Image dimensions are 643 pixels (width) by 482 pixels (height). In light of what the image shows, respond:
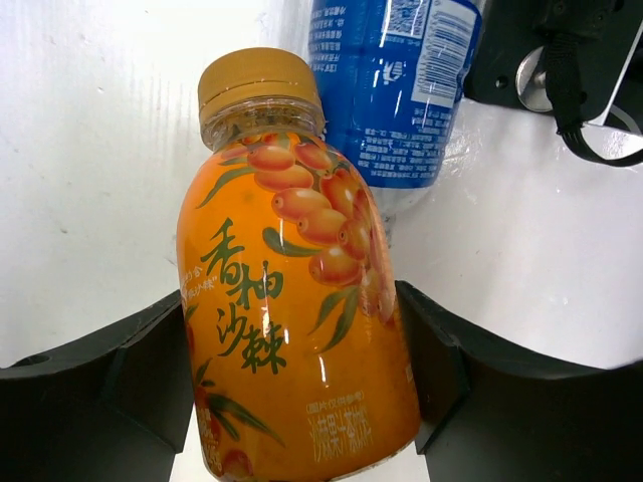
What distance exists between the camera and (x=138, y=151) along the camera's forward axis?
19.6 cm

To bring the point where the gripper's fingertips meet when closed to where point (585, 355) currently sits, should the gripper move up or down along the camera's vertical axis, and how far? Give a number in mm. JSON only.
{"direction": "down", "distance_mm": 53}

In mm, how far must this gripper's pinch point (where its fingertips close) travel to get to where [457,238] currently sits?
106

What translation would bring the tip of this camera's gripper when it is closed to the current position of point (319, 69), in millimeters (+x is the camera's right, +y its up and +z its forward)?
(4, 84, 1)

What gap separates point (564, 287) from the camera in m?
0.229

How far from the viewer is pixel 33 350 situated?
23.6 cm

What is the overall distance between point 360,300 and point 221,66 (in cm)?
8.7

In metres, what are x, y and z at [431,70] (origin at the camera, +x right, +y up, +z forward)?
(0.037, 0.060, 0.133)

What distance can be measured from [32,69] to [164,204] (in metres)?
0.083

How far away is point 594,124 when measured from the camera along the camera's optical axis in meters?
0.195

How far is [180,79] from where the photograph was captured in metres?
0.185

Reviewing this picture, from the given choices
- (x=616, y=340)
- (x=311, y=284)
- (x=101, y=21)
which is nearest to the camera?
(x=311, y=284)

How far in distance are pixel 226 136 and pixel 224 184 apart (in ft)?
0.081

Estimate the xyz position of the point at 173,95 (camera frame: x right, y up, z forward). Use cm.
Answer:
(-7.2, 7.2, 18.7)

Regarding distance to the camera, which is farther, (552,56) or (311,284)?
(552,56)

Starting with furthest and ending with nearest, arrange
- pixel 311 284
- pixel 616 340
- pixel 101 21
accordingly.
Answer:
pixel 616 340 > pixel 101 21 > pixel 311 284

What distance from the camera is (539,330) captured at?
0.239 meters

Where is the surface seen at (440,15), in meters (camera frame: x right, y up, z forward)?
(0.038, 0.076, 0.127)

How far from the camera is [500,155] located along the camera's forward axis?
0.200m

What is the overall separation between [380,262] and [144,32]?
0.157 meters

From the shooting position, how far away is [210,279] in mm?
98

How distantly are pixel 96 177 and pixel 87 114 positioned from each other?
0.030m

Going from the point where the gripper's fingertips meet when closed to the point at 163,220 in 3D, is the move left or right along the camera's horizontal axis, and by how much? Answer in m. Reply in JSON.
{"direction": "left", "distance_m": 0.080}

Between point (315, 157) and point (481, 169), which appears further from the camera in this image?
point (481, 169)

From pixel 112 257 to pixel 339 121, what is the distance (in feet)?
0.495

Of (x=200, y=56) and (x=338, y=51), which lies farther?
(x=200, y=56)

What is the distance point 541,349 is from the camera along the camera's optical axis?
0.801 feet
